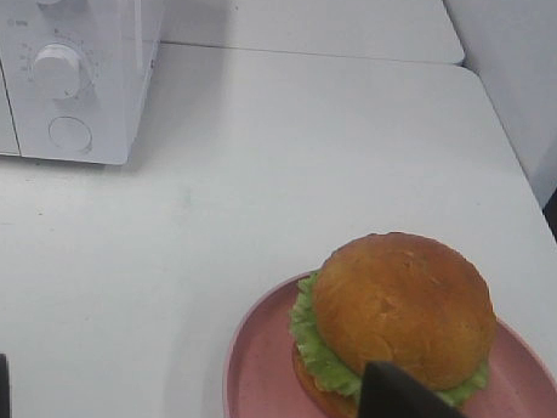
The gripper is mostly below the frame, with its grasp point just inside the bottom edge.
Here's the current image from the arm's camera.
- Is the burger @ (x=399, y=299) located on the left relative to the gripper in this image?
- no
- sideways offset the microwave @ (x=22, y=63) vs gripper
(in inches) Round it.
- Just about 5 inches left.
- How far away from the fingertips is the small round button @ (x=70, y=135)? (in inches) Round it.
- About 16 inches straight-line.
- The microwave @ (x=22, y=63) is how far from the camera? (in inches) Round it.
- The microwave @ (x=22, y=63) sits about 18 inches away.
